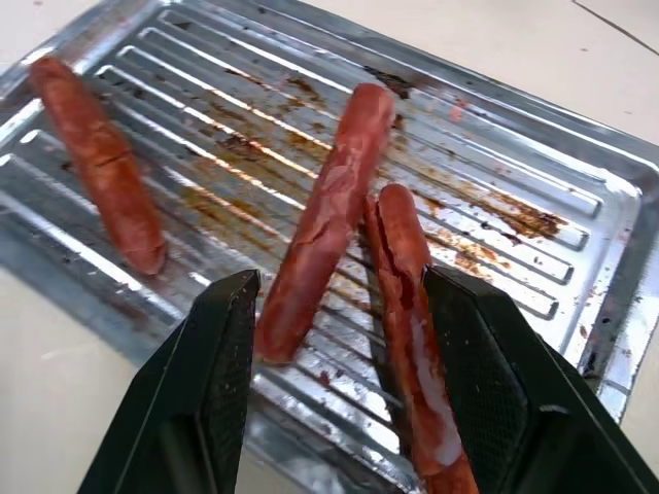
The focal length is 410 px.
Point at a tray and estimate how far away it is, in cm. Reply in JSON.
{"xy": [228, 92], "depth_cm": 18.2}
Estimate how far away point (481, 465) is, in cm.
7.2
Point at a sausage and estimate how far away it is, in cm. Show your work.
Pixel: (99, 149)
Edges: (79, 175), (130, 149)
Apparent size = √((130 - 79)² + (175 - 149)²) = 57 px
Actual size ≈ 2.1 cm
Distance from the camera = focal length · actual size / apparent size = 410 · 2.1 / 57 = 15.1 cm
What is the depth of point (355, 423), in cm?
12.3
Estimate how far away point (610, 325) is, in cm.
13.0
